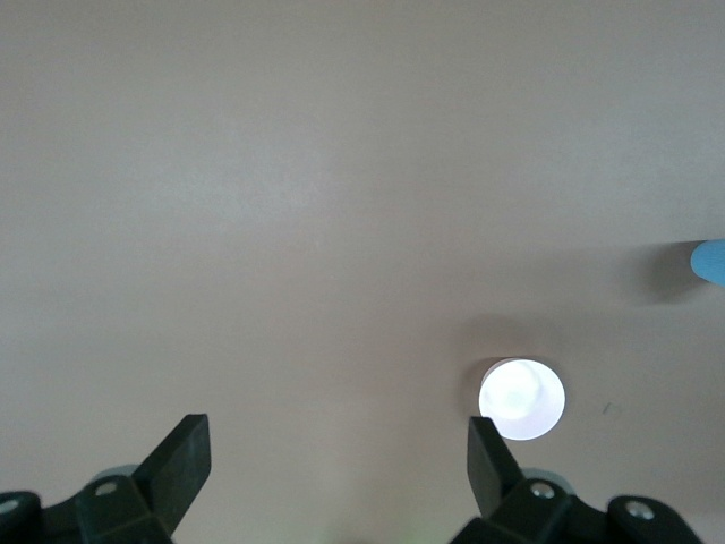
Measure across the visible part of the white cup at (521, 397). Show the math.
True size ≈ 12.3 cm
Edges: (491, 367), (552, 428)
Size in the image = √((552 − 491)² + (428 − 367)²) = 86 px
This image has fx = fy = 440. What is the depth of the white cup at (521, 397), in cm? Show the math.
Depth = focal length × true size / size in the image = 440 × 12.3 / 86 = 62.9 cm
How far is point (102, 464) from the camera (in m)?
0.711
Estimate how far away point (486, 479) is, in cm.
12.6
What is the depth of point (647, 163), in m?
0.597
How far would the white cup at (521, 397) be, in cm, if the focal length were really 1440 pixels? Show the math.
Depth = focal length × true size / size in the image = 1440 × 12.3 / 86 = 206.0 cm
